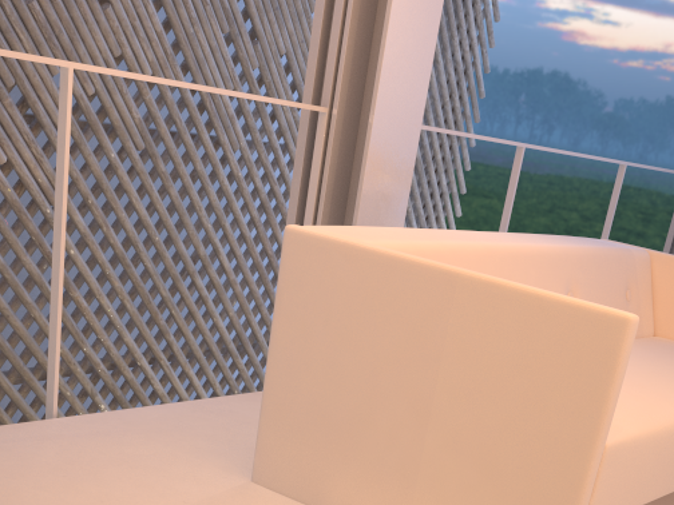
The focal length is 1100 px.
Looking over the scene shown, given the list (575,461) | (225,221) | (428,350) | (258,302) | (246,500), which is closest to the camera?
(575,461)

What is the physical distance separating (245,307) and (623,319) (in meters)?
3.48

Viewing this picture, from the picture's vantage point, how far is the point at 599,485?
4.21 ft

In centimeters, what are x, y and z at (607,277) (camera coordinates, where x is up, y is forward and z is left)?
(-4, 205, -48)

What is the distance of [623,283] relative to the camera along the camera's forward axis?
2098 mm

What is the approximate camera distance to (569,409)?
127 cm

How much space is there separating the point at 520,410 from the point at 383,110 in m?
0.88

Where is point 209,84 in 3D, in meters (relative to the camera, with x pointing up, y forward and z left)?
(0.53, 4.23, 0.44)

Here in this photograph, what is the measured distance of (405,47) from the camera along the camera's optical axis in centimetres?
210

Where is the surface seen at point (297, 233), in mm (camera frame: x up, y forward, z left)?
(20, 1510, 50)

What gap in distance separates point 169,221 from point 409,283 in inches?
111

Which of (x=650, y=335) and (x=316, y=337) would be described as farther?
(x=650, y=335)

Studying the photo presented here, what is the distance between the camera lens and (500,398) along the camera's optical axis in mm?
1324

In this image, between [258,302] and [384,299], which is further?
[258,302]

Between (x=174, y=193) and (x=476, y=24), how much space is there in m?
2.41

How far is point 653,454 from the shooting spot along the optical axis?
1.40 meters

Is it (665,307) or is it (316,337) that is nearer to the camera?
(316,337)

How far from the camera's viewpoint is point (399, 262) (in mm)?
1414

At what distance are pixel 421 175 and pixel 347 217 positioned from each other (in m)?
3.58

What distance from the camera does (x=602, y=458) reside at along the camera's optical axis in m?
1.27

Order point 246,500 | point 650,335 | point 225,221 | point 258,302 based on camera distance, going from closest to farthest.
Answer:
point 246,500
point 650,335
point 225,221
point 258,302

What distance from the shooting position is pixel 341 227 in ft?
5.20

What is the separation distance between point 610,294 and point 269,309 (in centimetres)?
297
